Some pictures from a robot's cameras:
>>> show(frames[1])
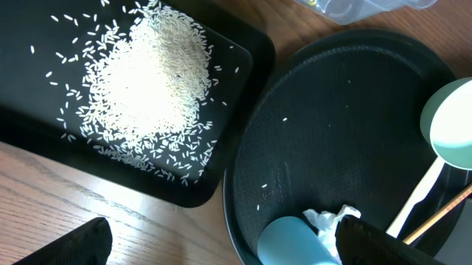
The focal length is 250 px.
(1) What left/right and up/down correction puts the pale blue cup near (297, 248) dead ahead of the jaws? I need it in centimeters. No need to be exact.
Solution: right: 7, down: 14
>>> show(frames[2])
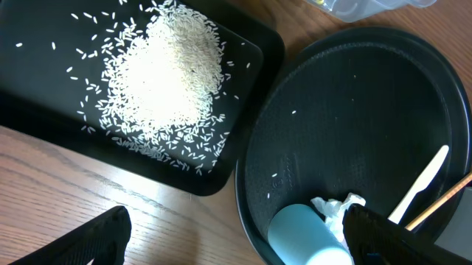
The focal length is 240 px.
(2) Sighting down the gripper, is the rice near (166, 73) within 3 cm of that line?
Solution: no
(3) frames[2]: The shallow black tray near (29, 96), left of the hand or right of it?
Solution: left
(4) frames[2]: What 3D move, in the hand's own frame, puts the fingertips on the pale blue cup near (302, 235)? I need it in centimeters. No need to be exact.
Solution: right: 7, down: 14, forward: 11
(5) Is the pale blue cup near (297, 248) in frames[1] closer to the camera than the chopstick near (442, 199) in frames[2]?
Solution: yes
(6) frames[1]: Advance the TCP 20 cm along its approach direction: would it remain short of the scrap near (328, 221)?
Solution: no
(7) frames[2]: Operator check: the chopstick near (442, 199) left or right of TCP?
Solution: right
